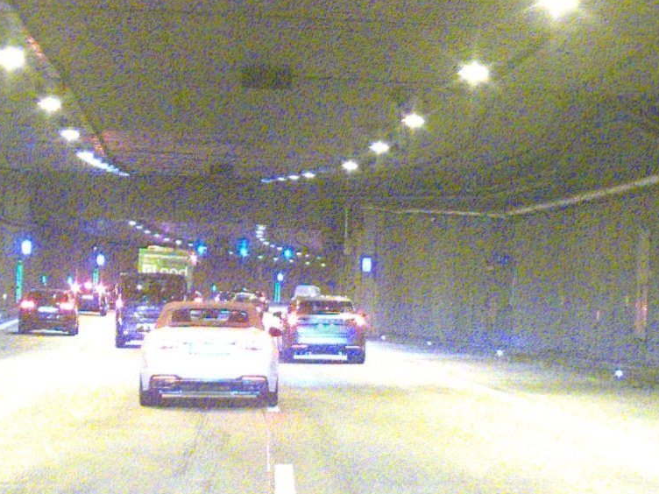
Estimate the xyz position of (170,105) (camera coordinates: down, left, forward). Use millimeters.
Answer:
(-3026, 3418, 64883)

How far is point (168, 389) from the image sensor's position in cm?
3830

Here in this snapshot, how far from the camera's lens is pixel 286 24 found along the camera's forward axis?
4048cm

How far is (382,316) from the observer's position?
208ft

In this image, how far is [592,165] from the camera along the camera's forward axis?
217 ft

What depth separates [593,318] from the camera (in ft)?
223

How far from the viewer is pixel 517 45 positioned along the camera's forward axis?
138ft

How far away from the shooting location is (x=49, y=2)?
1532 inches

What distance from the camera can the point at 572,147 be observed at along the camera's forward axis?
2780 inches

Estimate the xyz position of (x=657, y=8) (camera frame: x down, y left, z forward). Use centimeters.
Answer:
(-285, -395, 3605)

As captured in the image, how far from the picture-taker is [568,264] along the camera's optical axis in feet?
242

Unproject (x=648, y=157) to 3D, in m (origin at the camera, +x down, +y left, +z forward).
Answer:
(-1.82, -6.45, 60.80)

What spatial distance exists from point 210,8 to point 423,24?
302cm
